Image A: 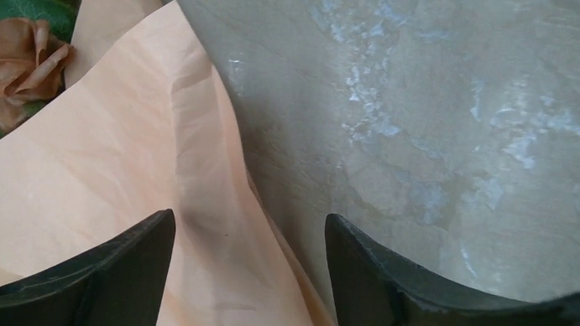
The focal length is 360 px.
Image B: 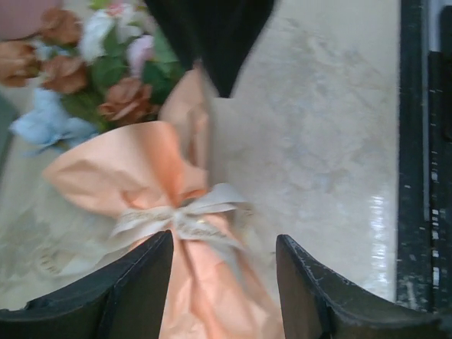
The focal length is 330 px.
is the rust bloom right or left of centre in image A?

left

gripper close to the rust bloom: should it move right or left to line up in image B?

left

